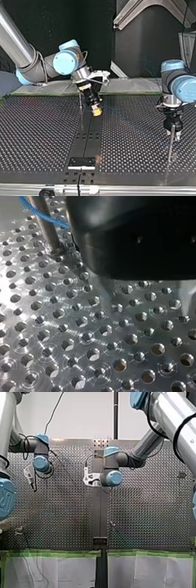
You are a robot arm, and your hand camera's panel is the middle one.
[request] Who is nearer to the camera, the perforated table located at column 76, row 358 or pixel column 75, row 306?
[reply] The perforated table located at column 76, row 358
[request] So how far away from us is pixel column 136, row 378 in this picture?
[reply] 15.7cm
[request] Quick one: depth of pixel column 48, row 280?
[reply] 21.8cm
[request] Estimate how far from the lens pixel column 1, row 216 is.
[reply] 28.2cm
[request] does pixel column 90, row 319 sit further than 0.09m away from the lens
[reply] Yes
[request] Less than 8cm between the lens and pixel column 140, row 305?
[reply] No
